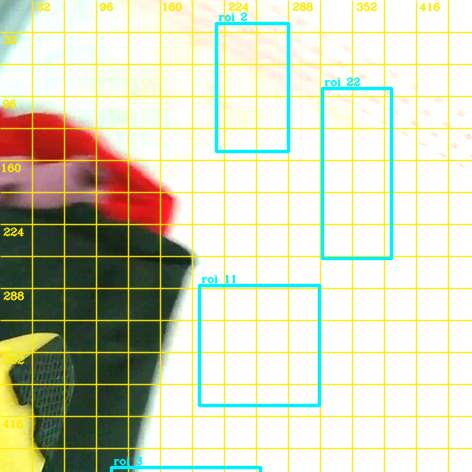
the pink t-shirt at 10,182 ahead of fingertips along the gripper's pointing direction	10.3 cm
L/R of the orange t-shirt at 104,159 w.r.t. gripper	Left
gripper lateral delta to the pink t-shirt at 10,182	12.0 cm left
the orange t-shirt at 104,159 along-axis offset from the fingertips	18.1 cm
